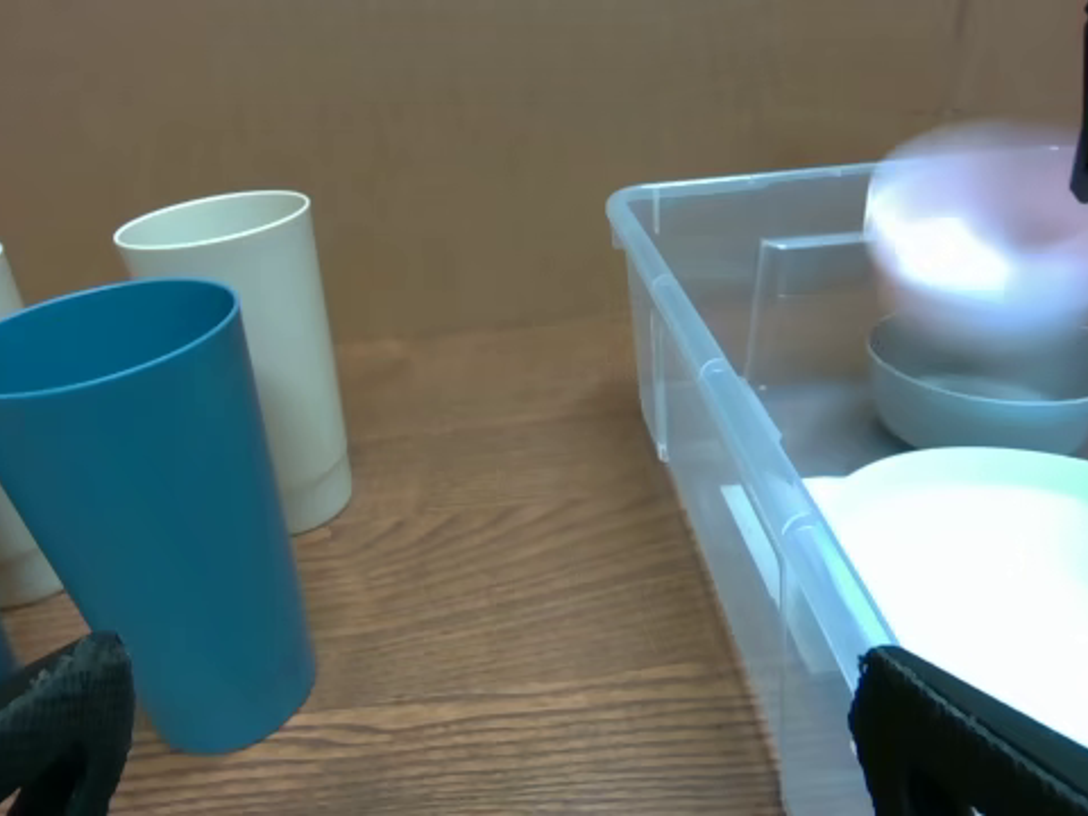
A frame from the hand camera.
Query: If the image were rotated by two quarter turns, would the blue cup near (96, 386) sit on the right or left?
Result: right
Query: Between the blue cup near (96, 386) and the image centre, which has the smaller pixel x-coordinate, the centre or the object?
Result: the object
